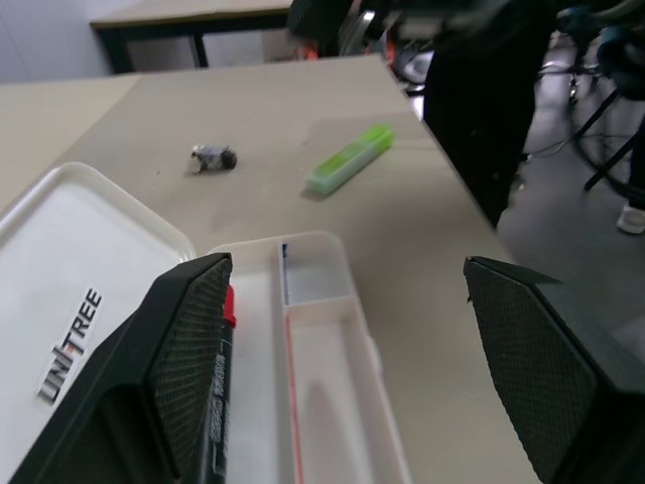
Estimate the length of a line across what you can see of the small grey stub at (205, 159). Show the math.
Physical span ~ 4.3 cm
Endpoints: (189, 159), (236, 159)
Span in pixels = 236 - 189 = 47 px
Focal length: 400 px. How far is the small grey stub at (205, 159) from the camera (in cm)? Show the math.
Depth = focal length * physical span / span in pixels = 400 * 4.3 / 47 = 36.6 cm
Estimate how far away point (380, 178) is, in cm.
33.7
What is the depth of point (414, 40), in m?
0.220
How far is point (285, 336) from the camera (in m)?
0.198
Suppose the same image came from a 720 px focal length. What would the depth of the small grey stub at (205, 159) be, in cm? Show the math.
Depth = focal length * physical span / span in pixels = 720 * 4.3 / 47 = 65.9 cm
